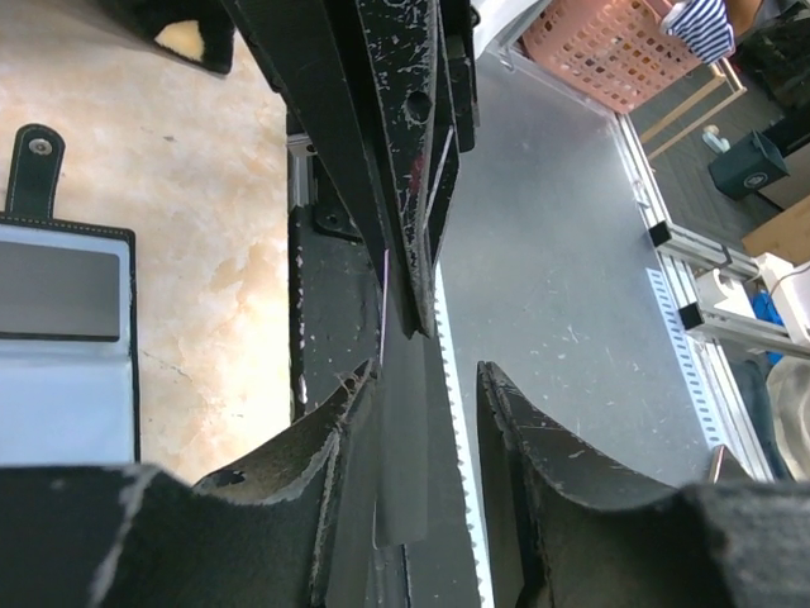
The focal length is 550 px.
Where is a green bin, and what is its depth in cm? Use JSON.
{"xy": [748, 167], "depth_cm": 365.6}
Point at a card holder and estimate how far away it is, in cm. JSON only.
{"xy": [10, 364], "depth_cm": 25.3}
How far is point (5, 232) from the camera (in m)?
0.276
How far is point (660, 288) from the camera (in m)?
0.693
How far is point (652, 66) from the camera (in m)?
0.782
